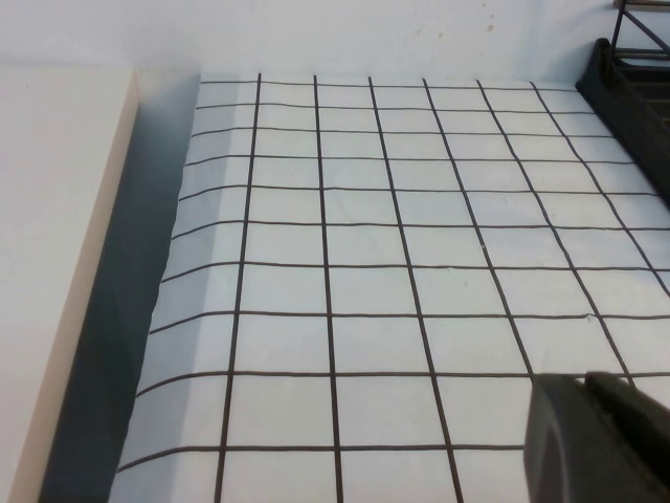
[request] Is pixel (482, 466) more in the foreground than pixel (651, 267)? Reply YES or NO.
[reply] YES
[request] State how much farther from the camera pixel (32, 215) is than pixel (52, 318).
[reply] ~2.3 inches
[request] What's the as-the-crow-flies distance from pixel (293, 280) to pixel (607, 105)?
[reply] ~14.3 inches
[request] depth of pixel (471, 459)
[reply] ~12.7 inches
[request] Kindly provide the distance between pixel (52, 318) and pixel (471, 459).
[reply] ~9.2 inches
